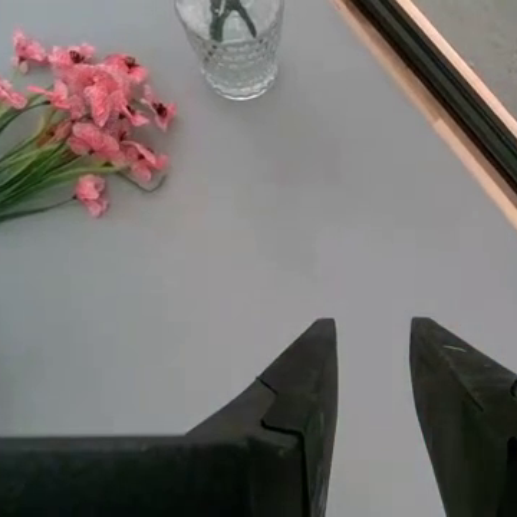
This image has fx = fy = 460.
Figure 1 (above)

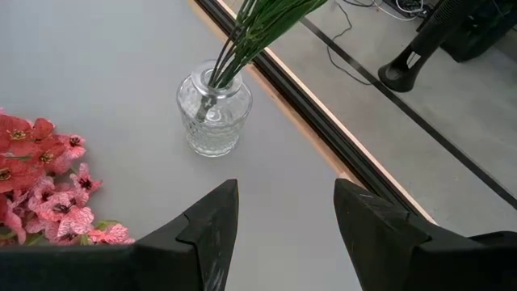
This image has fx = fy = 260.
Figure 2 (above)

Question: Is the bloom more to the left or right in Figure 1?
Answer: left

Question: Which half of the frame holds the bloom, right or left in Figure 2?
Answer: left

